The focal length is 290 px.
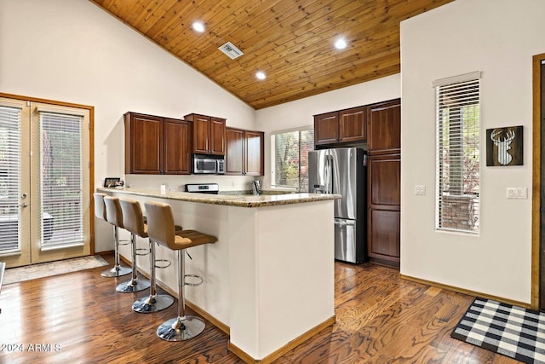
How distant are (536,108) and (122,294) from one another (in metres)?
4.46

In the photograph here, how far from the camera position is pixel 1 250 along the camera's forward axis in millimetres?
3986

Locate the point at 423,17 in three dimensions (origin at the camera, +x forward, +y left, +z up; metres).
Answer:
(3.39, -1.75, 1.90)

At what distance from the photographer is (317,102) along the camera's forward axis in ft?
18.8

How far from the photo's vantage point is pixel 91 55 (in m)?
4.70

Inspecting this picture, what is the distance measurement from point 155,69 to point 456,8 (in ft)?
15.4

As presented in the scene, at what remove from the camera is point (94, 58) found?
4.73m

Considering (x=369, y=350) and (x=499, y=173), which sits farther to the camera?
(x=499, y=173)

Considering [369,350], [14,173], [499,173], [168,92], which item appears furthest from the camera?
[168,92]

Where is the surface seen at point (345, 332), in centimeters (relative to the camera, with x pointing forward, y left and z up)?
(235, -58, -121)

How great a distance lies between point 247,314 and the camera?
1979 millimetres

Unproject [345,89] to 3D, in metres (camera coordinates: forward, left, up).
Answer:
(5.25, -1.30, 1.66)

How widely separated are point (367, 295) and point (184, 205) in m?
2.12

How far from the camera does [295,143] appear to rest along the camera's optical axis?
6.19 meters

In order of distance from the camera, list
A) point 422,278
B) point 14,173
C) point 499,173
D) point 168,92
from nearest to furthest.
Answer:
1. point 499,173
2. point 422,278
3. point 14,173
4. point 168,92

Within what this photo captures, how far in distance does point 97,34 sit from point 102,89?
89 centimetres

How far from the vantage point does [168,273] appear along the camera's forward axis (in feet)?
10.3

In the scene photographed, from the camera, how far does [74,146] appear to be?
4.55m

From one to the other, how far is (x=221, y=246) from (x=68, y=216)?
11.4ft

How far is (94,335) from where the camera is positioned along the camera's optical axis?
2.32 metres

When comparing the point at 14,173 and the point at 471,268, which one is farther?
the point at 14,173

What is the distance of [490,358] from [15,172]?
18.6 feet

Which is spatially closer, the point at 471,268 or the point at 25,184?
the point at 471,268
